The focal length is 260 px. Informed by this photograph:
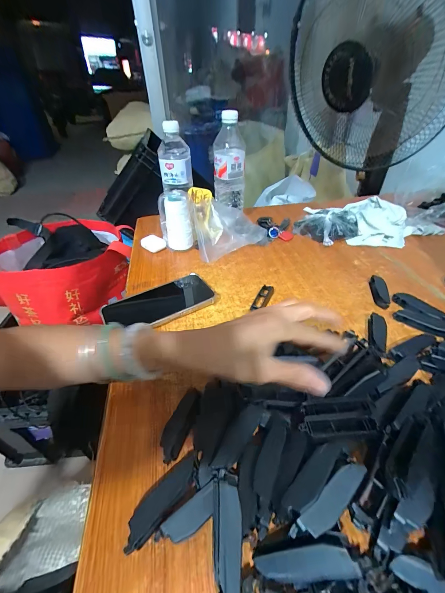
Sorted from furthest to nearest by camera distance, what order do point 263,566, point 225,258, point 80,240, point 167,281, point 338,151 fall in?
point 338,151, point 80,240, point 225,258, point 167,281, point 263,566

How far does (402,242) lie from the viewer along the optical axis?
1.801ft

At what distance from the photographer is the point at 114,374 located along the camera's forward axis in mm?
254

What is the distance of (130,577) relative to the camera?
188 mm

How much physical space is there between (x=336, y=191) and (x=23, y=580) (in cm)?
146.6

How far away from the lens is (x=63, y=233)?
668mm

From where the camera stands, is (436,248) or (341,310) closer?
(341,310)

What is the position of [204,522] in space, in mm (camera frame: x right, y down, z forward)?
(-14, 174, 201)

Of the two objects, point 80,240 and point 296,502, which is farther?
point 80,240

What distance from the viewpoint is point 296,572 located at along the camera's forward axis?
174 mm

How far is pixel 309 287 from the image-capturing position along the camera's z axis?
0.452m

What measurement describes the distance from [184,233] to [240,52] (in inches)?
95.80

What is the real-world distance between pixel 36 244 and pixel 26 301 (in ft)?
0.644

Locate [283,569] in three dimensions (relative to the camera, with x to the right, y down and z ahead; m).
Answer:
(0.041, 0.184, 0.176)

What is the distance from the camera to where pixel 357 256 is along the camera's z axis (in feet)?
1.717

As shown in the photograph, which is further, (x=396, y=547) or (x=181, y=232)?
(x=181, y=232)

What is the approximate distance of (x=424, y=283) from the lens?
45.0 cm

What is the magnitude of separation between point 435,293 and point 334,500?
387 mm

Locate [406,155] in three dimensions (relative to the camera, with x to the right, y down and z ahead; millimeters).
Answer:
(444, -341, 632)

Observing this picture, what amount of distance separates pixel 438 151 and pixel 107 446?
0.859 m

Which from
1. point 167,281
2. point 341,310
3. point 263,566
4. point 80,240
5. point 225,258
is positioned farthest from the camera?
point 80,240

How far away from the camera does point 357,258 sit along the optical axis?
51.7 centimetres

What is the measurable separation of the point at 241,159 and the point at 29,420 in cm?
76.3
